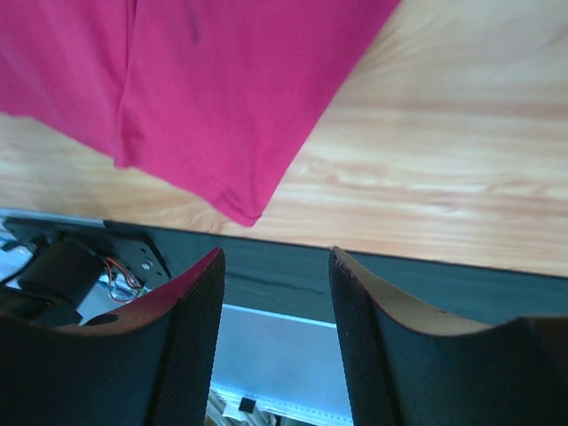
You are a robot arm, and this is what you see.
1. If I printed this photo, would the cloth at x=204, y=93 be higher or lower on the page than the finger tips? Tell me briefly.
In the photo, the cloth at x=204, y=93 appears higher than the finger tips.
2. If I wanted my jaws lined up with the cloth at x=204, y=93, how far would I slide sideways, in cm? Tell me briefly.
Close to 4.3 centimetres left.
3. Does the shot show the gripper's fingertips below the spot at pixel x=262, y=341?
No.
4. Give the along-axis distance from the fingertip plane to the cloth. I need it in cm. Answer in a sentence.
I'd say 10.1 centimetres.
